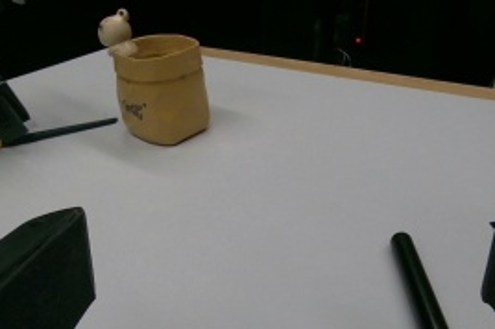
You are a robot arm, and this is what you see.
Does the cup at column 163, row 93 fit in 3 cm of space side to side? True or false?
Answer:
False
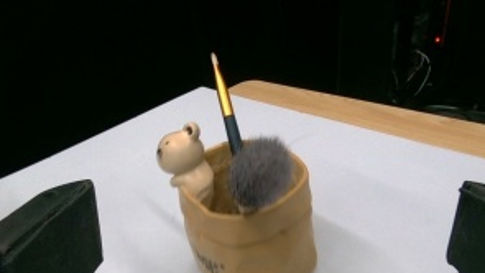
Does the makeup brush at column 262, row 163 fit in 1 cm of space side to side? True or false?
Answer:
False
